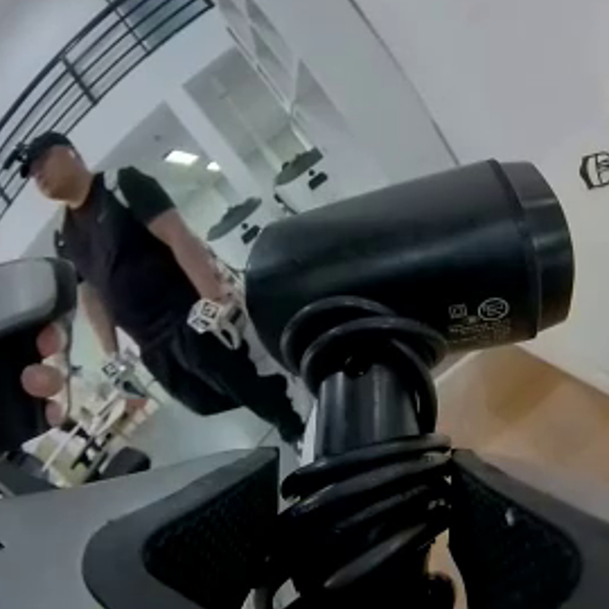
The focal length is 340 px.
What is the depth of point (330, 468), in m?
0.092
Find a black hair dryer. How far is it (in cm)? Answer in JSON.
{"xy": [413, 269], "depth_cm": 11.3}
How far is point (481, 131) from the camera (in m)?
0.881
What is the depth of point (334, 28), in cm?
93.1
